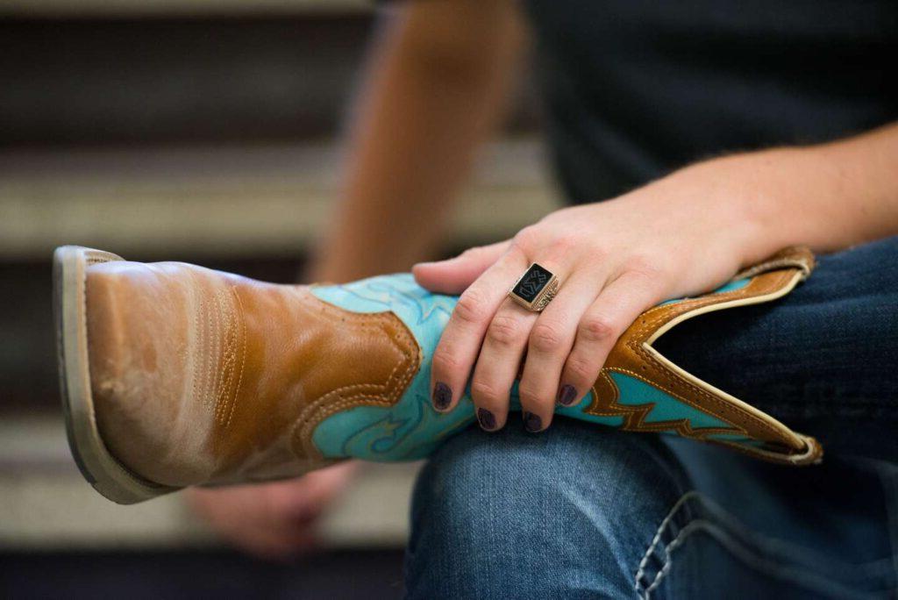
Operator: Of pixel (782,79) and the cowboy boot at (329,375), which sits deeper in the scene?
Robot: That's pixel (782,79).
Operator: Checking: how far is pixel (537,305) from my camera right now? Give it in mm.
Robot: Its depth is about 499mm.
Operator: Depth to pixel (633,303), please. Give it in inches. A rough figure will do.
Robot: About 20in.
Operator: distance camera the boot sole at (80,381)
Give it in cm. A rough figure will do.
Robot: 45cm.
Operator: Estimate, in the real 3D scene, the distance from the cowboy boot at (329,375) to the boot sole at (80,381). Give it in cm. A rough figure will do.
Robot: approx 11cm
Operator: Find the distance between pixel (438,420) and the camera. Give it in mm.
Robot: Approximately 538mm.
